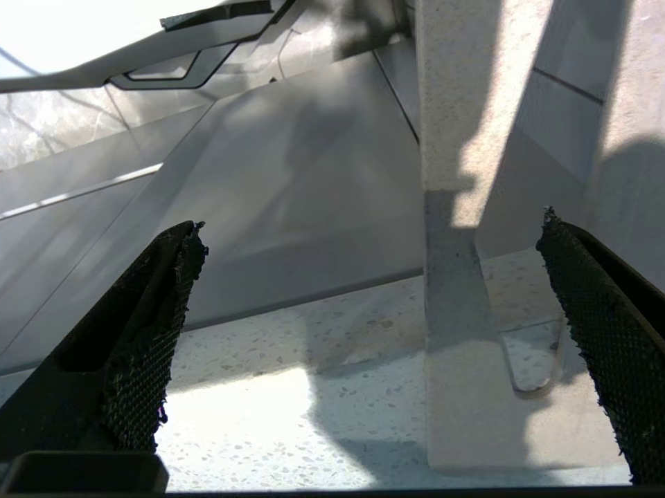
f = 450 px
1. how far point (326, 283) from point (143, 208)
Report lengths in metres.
0.279 m.
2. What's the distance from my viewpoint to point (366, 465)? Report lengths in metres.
0.190 m.
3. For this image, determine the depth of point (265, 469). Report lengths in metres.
0.194 m.
